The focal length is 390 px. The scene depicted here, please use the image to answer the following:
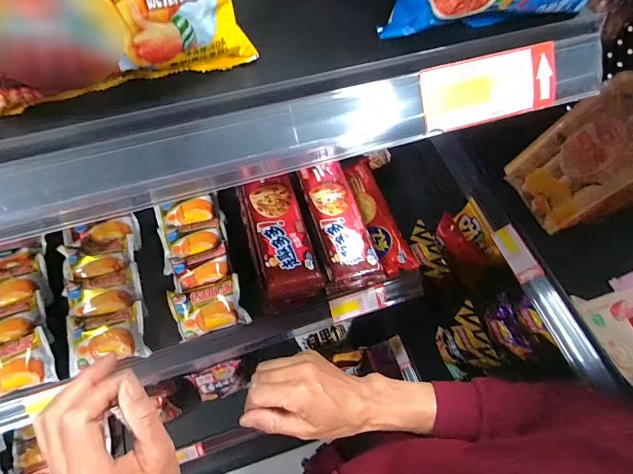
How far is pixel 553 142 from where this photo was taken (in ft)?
1.898

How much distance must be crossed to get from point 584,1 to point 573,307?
1.517 feet

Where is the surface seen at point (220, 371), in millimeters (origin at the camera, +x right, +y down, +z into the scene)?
(-240, 335, 970)

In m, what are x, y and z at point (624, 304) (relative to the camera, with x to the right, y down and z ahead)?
(0.391, 0.085, 0.502)

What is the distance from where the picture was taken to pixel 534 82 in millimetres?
248

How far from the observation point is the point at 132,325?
539 millimetres

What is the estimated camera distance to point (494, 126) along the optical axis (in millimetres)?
658

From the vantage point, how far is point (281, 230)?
1.659 ft

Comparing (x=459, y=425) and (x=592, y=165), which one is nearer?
(x=459, y=425)

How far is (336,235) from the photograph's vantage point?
52.8 centimetres

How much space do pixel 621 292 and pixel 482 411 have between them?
0.904ft

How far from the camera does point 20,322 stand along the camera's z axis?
1.731 feet

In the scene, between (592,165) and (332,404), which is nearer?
(332,404)

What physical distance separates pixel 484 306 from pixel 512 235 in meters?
0.429

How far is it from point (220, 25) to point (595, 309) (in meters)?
0.586

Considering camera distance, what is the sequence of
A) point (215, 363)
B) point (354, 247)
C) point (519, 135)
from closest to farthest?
point (354, 247) → point (519, 135) → point (215, 363)

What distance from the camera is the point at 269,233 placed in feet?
1.644

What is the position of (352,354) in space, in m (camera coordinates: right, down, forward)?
(0.084, 0.278, 0.928)

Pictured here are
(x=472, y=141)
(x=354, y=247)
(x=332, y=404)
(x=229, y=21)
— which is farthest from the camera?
(x=472, y=141)

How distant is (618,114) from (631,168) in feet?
0.236

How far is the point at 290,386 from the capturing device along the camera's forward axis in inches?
14.72

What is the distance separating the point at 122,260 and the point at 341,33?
445 millimetres

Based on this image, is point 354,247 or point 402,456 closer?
point 402,456
